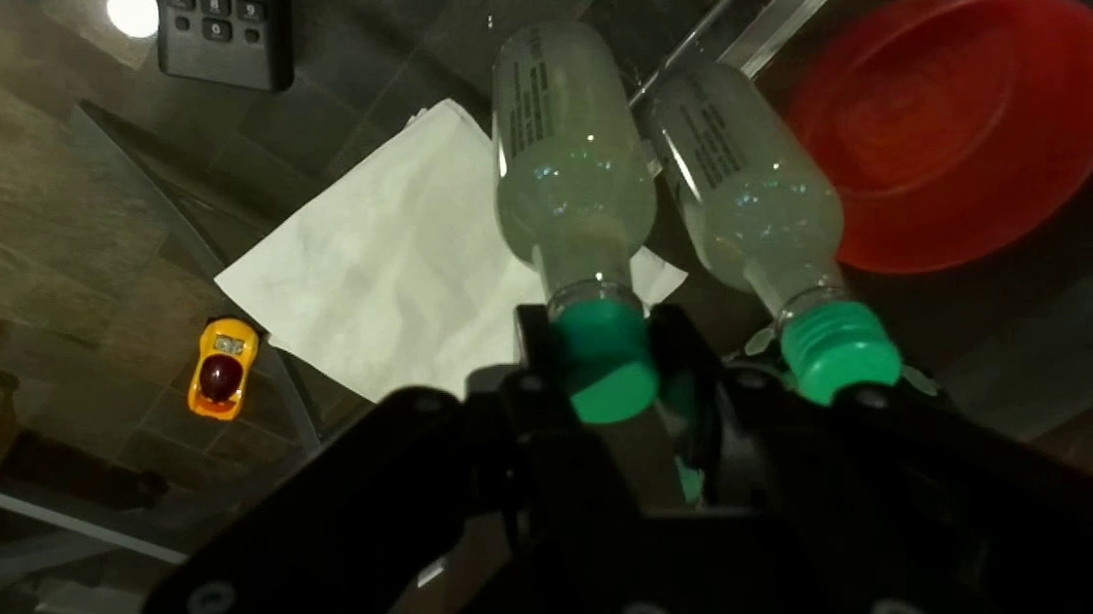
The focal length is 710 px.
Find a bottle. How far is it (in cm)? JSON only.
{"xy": [753, 189], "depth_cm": 22.6}
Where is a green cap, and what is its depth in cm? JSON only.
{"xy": [840, 352], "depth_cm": 18.8}
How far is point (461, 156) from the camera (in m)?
0.320
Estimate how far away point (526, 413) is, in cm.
11.8
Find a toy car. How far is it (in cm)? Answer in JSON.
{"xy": [230, 338], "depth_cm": 37.5}
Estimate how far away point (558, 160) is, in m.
0.201
